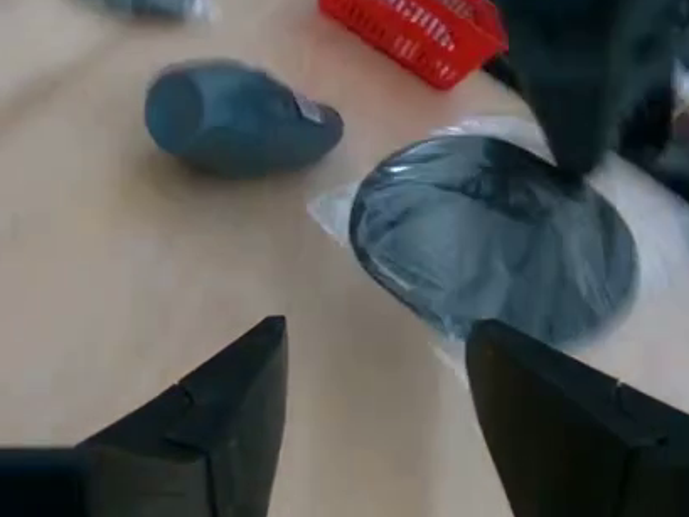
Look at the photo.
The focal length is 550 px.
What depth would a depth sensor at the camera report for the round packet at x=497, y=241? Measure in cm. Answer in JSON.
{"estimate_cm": 18}
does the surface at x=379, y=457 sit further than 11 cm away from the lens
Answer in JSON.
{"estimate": true}
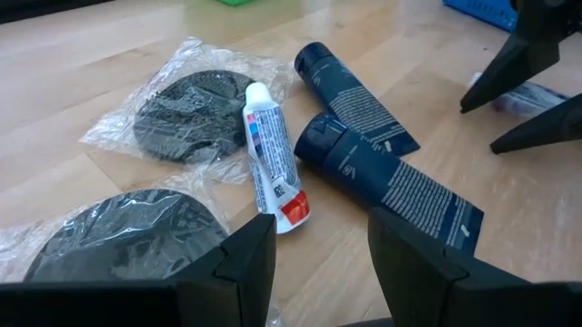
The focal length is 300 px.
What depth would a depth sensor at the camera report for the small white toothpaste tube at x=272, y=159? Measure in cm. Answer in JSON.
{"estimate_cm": 14}
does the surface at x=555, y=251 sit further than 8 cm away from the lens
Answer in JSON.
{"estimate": true}
